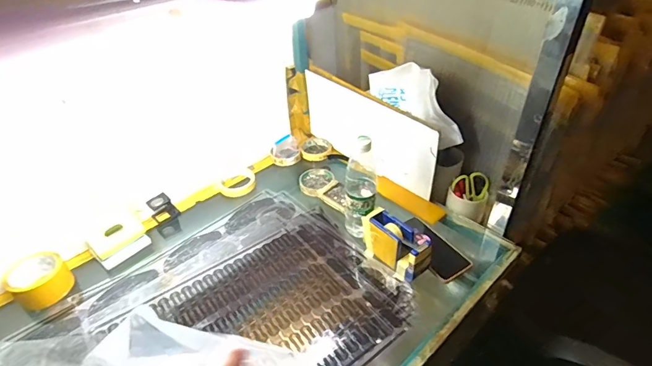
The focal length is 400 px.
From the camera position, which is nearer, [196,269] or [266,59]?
[196,269]

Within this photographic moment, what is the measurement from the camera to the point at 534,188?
2.729 feet

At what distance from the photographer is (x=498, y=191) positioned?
91.5 cm

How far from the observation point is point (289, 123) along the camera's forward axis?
115.4cm

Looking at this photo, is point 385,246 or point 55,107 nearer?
point 385,246

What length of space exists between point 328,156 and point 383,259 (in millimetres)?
403

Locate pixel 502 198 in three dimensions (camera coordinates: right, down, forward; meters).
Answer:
(0.407, 0.035, 0.922)

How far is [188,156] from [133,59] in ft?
0.918

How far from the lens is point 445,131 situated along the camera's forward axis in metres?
0.872

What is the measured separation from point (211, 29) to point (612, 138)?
122.7 cm

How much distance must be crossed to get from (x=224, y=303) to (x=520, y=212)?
0.657m

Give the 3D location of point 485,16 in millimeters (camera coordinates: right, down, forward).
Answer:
(315, -329, 789)

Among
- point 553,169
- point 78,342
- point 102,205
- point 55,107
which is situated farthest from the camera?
point 102,205

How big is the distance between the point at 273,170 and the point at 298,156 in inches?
3.29

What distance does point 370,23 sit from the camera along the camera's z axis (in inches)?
41.81

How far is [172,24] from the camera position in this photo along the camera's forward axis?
0.933 m

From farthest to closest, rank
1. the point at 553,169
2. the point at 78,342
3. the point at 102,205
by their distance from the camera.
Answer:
the point at 102,205 → the point at 553,169 → the point at 78,342

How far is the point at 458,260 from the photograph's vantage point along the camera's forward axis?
803mm

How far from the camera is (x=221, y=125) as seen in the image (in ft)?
3.623

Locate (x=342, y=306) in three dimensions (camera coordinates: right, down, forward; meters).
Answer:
(0.029, 0.222, 0.717)

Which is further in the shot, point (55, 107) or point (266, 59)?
point (266, 59)

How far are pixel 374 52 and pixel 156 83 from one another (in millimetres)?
570

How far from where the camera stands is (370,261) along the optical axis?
80.1cm
